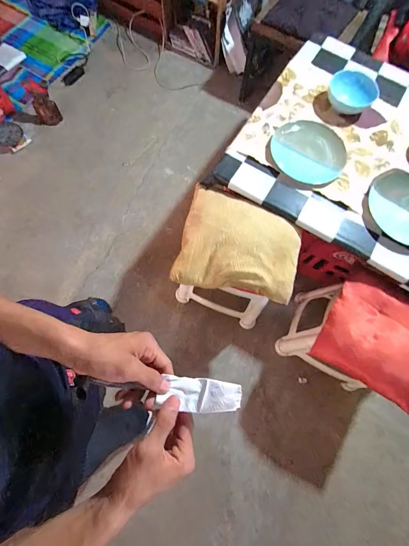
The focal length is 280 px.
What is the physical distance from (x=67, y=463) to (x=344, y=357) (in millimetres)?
786

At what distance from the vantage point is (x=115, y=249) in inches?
54.61

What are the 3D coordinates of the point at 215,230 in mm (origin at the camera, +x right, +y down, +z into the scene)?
(33, -130, 875)

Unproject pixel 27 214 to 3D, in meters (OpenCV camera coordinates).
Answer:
(-0.875, -0.289, 1.404)

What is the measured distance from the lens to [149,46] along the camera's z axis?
1.75 metres

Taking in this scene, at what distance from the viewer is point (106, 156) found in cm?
155.7

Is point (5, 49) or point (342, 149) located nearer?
point (342, 149)

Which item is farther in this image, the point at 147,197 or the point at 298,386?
the point at 147,197

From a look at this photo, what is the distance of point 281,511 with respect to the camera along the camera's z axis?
1108 millimetres

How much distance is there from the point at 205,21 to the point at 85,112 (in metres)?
0.91

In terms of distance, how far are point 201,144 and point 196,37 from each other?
0.63m

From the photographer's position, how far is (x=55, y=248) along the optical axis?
132.0cm

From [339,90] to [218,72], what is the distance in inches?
38.21

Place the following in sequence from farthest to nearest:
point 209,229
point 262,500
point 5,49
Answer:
1. point 5,49
2. point 262,500
3. point 209,229

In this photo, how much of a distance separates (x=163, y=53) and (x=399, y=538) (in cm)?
263.3

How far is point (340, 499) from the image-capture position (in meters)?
1.14

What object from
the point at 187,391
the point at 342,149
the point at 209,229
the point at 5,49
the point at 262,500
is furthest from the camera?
the point at 5,49

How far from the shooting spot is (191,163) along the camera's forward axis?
1.57 m

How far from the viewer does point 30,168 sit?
151.0cm

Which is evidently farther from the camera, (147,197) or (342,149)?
(147,197)

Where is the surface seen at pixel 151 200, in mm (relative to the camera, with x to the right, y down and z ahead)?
(-276, -378, 1481)

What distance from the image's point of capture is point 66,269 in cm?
135.3

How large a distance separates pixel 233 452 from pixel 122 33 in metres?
2.37
